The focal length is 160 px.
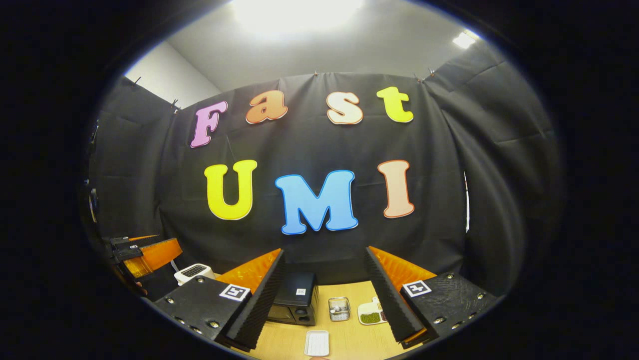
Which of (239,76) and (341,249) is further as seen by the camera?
(239,76)

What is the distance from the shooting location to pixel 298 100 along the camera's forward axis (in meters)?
0.740

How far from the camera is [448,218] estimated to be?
57.2 cm

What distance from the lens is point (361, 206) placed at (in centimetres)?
66.3

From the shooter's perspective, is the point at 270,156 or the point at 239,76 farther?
the point at 239,76

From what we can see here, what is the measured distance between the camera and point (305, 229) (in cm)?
66.3

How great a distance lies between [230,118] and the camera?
72.7 centimetres

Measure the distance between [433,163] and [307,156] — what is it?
0.617 m

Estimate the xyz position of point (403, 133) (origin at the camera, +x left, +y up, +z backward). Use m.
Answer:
(-0.417, 0.289, -0.689)

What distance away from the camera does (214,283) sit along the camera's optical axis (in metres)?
0.062

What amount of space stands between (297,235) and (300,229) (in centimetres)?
3.4

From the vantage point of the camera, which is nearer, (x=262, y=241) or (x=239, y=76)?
(x=262, y=241)

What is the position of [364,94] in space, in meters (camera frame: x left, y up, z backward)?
(-0.251, 0.575, -0.745)

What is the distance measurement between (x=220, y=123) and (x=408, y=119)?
1049mm

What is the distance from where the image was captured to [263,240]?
0.662m

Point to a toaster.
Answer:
(194, 273)

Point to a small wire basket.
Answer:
[339, 308]

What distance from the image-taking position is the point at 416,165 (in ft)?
2.160

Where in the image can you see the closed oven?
(296,305)

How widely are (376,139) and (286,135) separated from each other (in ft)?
1.407

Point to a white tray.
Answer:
(317,343)
